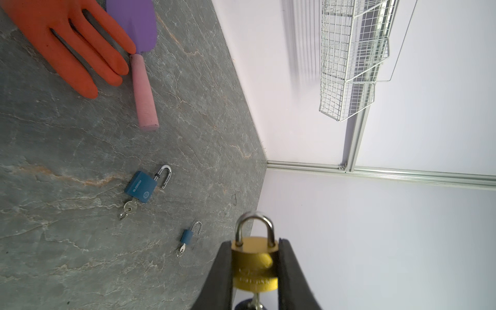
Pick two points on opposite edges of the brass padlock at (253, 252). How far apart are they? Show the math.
Actual span ≈ 2.2 cm
Edge pixels: (231, 252), (277, 252)
Apparent span = 277 - 231 = 46 px
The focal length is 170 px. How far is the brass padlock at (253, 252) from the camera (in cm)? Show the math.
Distance = focal length × actual span / apparent span = 170 × 2.2 / 46 = 8.1 cm
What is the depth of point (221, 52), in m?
0.474
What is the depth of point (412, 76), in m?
0.455
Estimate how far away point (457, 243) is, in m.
0.586
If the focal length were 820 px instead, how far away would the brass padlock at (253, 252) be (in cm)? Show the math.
Distance = focal length × actual span / apparent span = 820 × 2.2 / 46 = 39.2 cm
